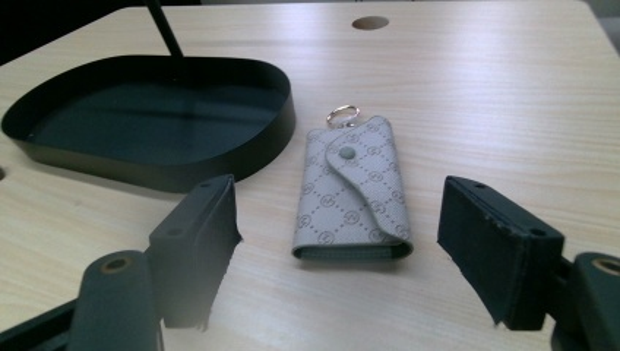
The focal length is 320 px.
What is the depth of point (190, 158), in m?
0.261
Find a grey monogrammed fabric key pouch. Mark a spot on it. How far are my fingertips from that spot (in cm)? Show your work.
Where the fingertips would meet: at (334, 193), depth ≈ 11.2 cm
Grey monogrammed fabric key pouch: at (351, 214), depth ≈ 17.7 cm
Ahead = object depth - fingertip depth = 17.7 - 11.2 = 6.5 cm
Right of the fingertips ≈ 1.5 cm
Down from the fingertips ≈ 1.5 cm
Total distance = sqrt(ahead^2 + right^2 + down^2) = sqrt(6.5^2 + 1.5^2 + 1.5^2) = 6.8 cm
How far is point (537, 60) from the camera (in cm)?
29.6
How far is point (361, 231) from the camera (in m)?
0.169
